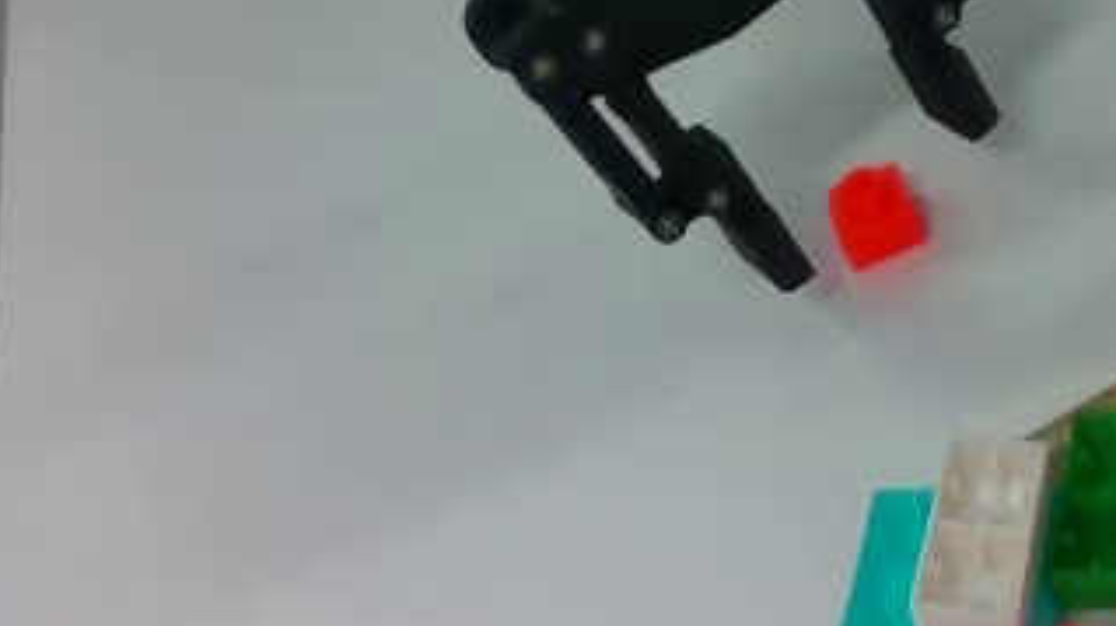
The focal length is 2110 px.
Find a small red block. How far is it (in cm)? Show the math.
Location: (879, 211)
Edges: (853, 168), (898, 259)
Apparent size = sqrt((898 - 853)^2 + (259 - 168)^2) = 102 px
True size: about 1.9 cm
Depth = focal length * true size / apparent size = 2110 * 1.9 / 102 = 39.3 cm
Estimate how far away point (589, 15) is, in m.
0.348
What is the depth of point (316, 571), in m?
0.410
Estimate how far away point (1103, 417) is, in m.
0.340
